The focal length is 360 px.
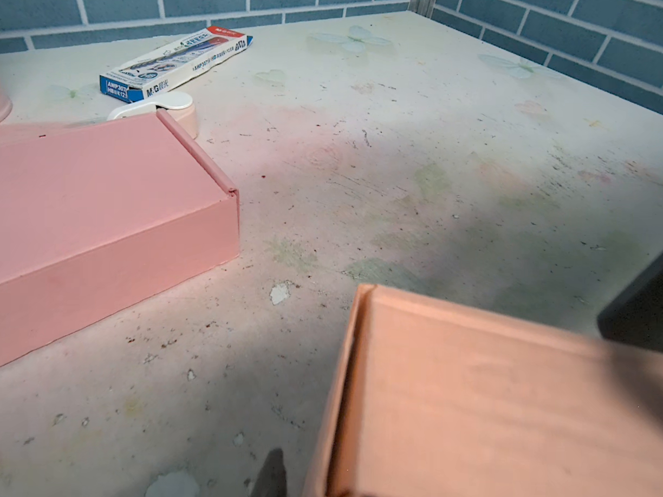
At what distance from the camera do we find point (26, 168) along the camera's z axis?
18.1 cm

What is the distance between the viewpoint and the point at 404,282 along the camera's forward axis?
0.733 ft

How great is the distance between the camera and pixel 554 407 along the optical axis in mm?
72

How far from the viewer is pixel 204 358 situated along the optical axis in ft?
0.56

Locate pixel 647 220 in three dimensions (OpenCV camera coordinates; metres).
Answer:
(0.253, -0.021, 0.311)

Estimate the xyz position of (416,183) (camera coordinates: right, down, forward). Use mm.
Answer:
(67, -48, 300)

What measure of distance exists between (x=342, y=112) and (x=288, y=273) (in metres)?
0.21

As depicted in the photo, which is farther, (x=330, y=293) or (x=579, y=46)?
(x=579, y=46)

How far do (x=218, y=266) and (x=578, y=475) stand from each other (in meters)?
0.18

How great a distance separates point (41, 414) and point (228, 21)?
1.768ft

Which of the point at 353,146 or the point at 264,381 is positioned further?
the point at 353,146

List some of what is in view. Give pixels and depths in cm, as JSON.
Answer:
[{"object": "pale worktop", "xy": [421, 149], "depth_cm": 34.0}]

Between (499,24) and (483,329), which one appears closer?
(483,329)

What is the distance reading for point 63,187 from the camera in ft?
0.58

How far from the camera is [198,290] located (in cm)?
19.7

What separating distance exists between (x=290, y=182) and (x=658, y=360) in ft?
0.76

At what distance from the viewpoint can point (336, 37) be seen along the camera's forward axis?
0.53 m

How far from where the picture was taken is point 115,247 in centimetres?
16.0
